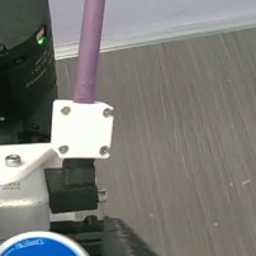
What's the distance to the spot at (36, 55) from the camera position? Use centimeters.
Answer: Approx. 21.9 cm.
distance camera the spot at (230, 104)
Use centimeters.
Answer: Approx. 67.6 cm.
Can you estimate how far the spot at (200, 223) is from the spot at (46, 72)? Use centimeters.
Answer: Approx. 39.2 cm.
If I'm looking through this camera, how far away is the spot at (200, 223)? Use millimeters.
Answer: Approx. 580 mm.
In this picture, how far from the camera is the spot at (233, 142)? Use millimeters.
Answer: Approx. 642 mm.
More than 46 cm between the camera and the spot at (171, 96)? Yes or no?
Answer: Yes.
